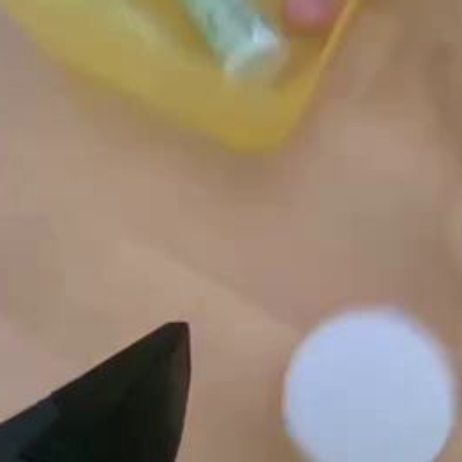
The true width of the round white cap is 0.045 m.
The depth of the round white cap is 0.148 m.
